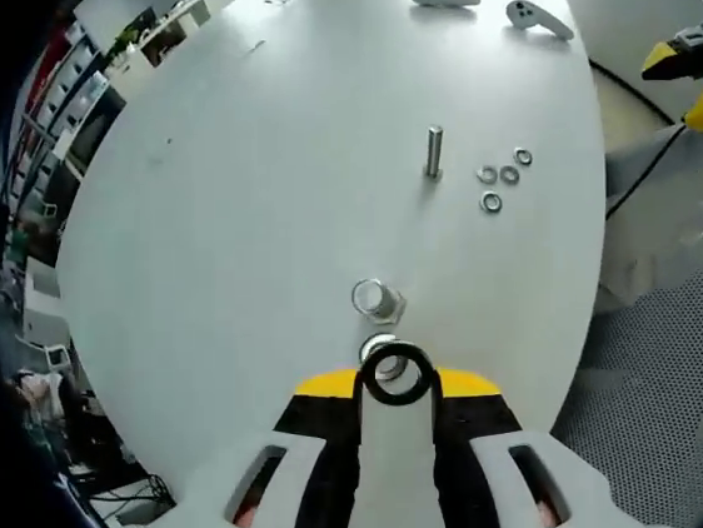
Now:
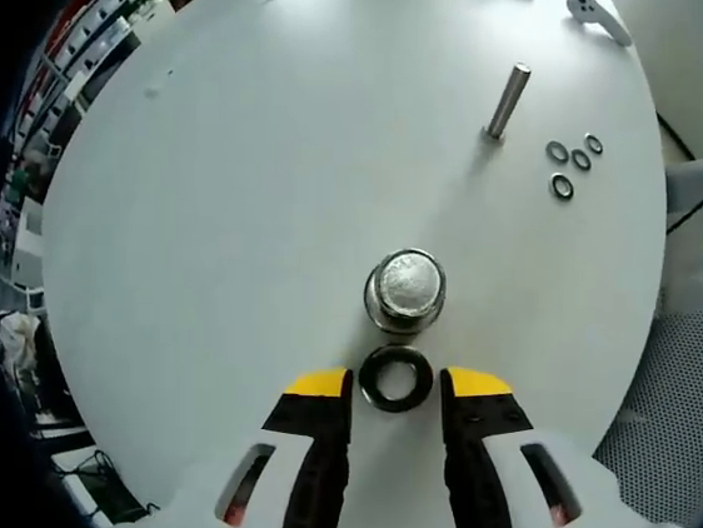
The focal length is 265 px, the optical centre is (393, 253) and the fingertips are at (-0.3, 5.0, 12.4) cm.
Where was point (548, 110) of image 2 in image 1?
[480, 136]
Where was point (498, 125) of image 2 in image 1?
[433, 167]
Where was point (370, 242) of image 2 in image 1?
[348, 275]
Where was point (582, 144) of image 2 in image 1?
[511, 160]
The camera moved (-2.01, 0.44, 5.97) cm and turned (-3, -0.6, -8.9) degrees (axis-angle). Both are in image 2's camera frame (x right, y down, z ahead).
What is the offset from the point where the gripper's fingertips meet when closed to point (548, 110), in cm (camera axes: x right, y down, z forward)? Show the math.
Same point in image 1: (480, 136)
Lens distortion: too large to triangulate
Estimated depth ≈ 16.3 cm
Right of the camera ≈ 12.4 cm
Down from the camera ≈ -11.5 cm
From the fingertips = (right, down, depth) − fingertips = (12.4, -11.5, 16.3) − (-0.3, 5.0, 12.4) = (12.7, -16.5, 3.9) cm
Between the fingers? no
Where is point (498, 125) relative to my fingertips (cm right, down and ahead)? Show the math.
Same point in image 1: (433, 167)
Lens distortion: too large to triangulate
Estimated depth ≈ 13.8 cm
Right of the camera ≈ 6.3 cm
Down from the camera ≈ -7.8 cm
From the fingertips = (right, down, depth) − fingertips = (6.3, -7.8, 13.8) − (-0.3, 5.0, 12.4) = (6.6, -12.8, 1.4) cm
Between the fingers? no
